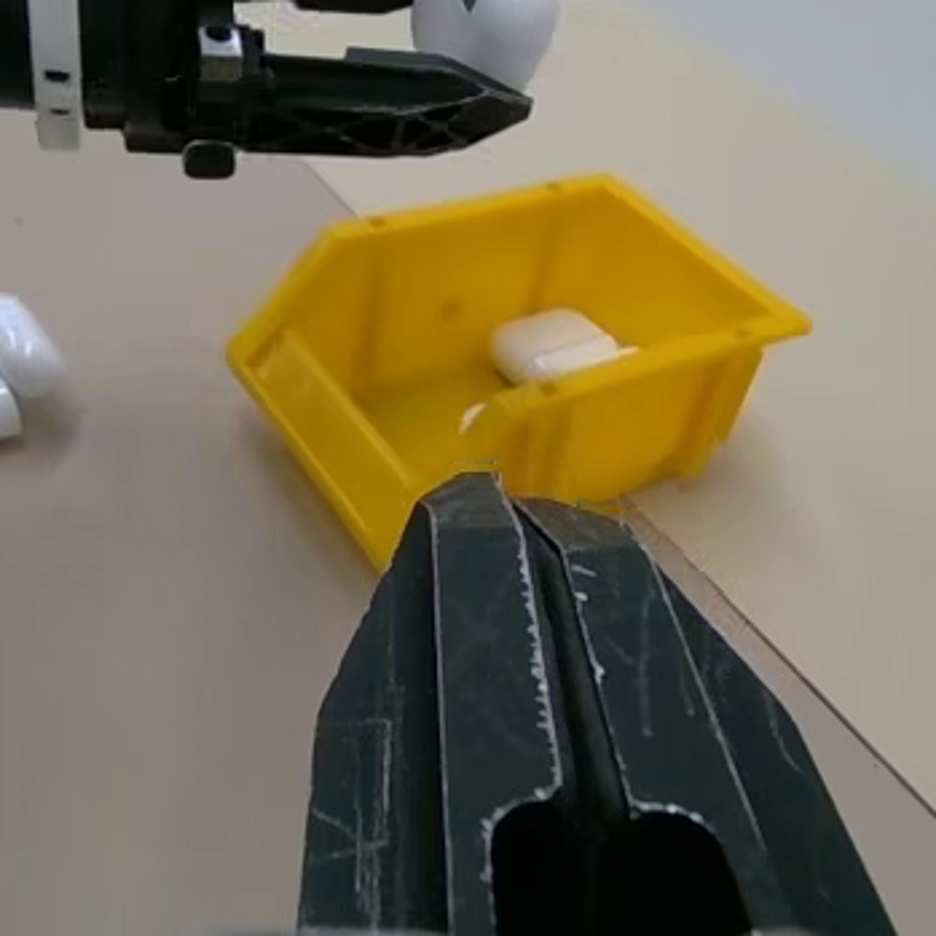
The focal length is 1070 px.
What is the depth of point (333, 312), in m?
0.376
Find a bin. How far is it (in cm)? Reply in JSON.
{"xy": [516, 358], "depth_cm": 42.1}
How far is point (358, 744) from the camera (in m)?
0.063
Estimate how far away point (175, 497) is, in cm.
36.3
